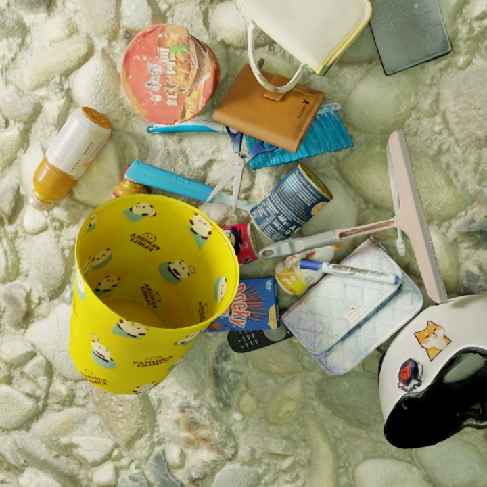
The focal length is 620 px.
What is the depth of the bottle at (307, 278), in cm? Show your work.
Edges: (284, 290), (339, 245)
Physical size ≈ 11.3 cm
Apparent size = sqrt((339 - 284)^2 + (290 - 245)^2) = 71 px
Depth = focal length * physical size / apparent size = 620 * 11.3 / 71 = 98.7 cm
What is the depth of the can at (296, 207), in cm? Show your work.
Edges: (262, 232), (319, 178)
Physical size ≈ 12.1 cm
Apparent size = sqrt((319 - 262)^2 + (232 - 178)^2) = 79 px
Depth = focal length * physical size / apparent size = 620 * 12.1 / 79 = 95.0 cm
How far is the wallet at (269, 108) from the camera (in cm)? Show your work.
Edges: (227, 92), (311, 125)
Physical size ≈ 12.9 cm
Apparent size = sqrt((311 - 227)^2 + (125 - 92)^2) = 90 px
Depth = focal length * physical size / apparent size = 620 * 12.9 / 90 = 88.9 cm
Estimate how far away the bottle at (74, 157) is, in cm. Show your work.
Edges: (98, 111), (36, 208)
Physical size ≈ 18.7 cm
Apparent size = sqrt((98 - 36)^2 + (208 - 111)^2) = 115 px
Depth = focal length * physical size / apparent size = 620 * 18.7 / 115 = 100.8 cm
